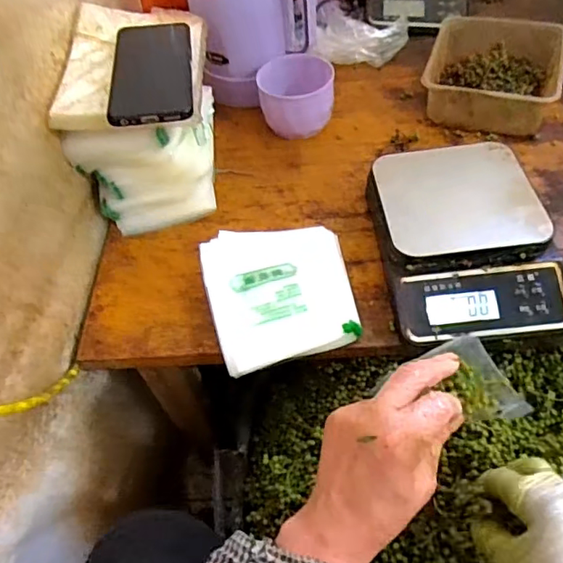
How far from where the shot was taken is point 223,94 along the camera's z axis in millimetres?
736

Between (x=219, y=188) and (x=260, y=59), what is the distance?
0.634 ft

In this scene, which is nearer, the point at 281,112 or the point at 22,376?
the point at 22,376

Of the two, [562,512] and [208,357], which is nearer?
[562,512]

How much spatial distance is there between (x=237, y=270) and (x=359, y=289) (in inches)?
4.70

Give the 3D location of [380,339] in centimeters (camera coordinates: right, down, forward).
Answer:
(9.0, 5.3, 49.3)

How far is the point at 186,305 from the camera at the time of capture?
1.773 feet

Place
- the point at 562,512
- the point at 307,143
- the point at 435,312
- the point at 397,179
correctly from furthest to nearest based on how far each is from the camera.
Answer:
the point at 307,143 > the point at 397,179 > the point at 435,312 > the point at 562,512

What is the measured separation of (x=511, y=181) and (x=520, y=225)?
5.9 cm

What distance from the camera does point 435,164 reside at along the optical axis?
55.9 cm

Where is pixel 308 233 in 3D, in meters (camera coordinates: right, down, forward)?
(0.028, -0.050, 0.564)

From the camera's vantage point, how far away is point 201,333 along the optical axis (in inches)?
20.29

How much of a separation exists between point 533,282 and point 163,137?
1.215 ft

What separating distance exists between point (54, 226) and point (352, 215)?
0.305 meters

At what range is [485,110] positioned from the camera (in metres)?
0.629

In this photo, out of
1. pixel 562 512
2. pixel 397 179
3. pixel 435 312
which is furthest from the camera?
pixel 397 179

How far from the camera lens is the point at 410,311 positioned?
0.479 meters

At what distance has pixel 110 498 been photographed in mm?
578

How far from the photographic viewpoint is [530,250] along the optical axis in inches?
19.12

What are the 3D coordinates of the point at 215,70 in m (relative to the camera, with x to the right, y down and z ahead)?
(-0.086, -0.274, 0.709)

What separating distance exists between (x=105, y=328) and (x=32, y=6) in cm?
30.2

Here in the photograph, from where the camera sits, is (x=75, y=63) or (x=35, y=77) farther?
(x=75, y=63)

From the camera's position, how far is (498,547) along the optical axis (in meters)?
0.359
